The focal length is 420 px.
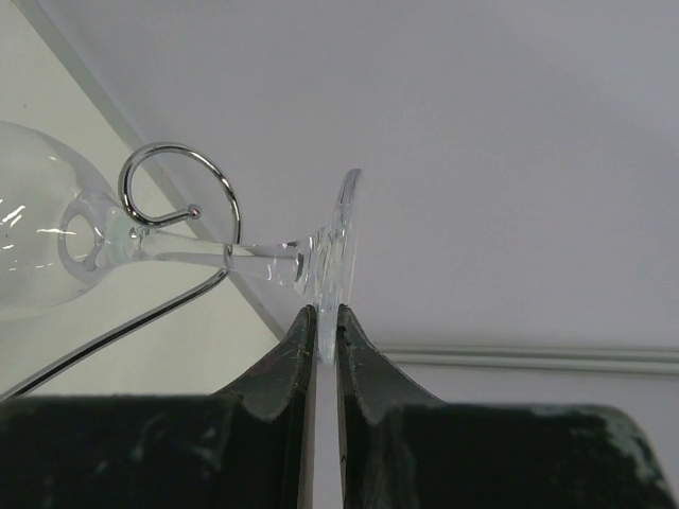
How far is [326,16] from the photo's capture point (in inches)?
14.95

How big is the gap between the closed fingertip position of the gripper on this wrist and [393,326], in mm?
587

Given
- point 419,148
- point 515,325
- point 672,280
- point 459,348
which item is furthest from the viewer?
point 459,348

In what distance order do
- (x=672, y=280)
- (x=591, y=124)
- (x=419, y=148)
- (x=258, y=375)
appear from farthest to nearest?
(x=672, y=280), (x=419, y=148), (x=591, y=124), (x=258, y=375)

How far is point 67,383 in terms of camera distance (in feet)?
1.403

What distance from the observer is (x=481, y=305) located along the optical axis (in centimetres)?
62.2

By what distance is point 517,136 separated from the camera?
416mm

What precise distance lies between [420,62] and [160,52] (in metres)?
0.278

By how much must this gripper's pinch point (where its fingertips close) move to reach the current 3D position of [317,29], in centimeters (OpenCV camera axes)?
(-1.7, -23.6, 24.0)

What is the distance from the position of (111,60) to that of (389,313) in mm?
519

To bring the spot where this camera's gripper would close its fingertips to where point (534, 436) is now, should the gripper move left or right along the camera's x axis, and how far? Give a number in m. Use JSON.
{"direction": "right", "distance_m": 0.019}

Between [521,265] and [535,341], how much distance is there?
178mm

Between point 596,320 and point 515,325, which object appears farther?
point 515,325

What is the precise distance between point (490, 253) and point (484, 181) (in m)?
0.116

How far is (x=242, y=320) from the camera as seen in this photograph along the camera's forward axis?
0.692 m

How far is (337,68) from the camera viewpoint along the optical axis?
0.413m

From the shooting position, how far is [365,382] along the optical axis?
8.1 centimetres

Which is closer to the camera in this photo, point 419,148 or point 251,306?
point 419,148

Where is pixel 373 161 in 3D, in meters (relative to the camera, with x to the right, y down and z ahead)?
(0.040, -0.112, 0.483)

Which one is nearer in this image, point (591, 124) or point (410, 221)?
point (591, 124)

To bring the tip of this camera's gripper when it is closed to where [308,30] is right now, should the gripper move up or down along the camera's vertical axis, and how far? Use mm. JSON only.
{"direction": "up", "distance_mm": 237}

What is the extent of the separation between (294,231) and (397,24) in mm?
313

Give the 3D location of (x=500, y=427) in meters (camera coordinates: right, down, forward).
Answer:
(0.013, 0.013, 0.032)

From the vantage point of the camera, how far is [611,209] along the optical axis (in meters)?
0.446

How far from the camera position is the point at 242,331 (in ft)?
2.263

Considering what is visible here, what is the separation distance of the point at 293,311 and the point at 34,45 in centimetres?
51.3

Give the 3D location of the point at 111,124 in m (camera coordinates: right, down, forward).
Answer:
(-0.273, -0.160, 0.495)
